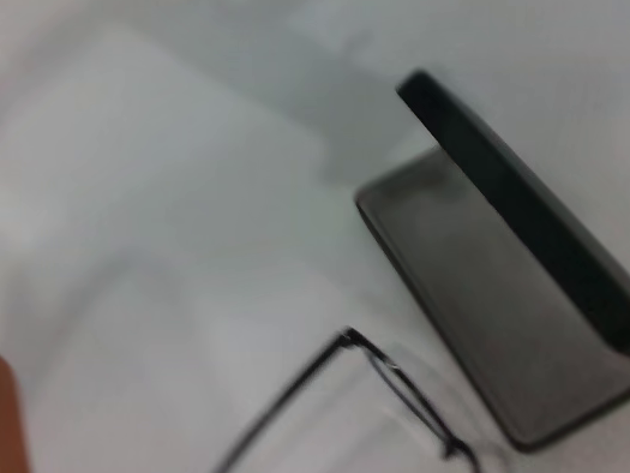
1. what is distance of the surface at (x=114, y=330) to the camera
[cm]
Approx. 40.7 centimetres.
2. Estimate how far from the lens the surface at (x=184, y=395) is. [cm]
Approx. 37.1 centimetres.
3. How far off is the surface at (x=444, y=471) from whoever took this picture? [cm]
Approx. 31.6 centimetres.
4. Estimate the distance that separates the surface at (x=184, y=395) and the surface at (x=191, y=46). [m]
Approx. 0.285 metres.
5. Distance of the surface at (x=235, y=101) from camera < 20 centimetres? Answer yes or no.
No.
